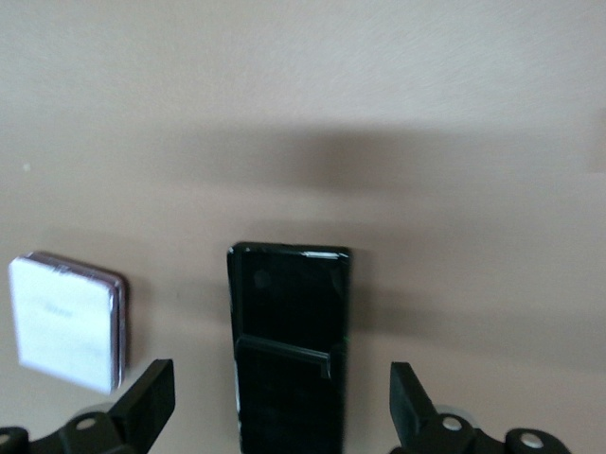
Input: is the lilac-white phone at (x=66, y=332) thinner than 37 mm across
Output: nope
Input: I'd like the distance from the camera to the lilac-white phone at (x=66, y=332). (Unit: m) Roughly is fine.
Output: 0.24 m
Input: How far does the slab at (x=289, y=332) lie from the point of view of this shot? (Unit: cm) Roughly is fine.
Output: 21 cm
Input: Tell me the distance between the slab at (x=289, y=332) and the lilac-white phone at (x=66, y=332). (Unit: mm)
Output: 150 mm
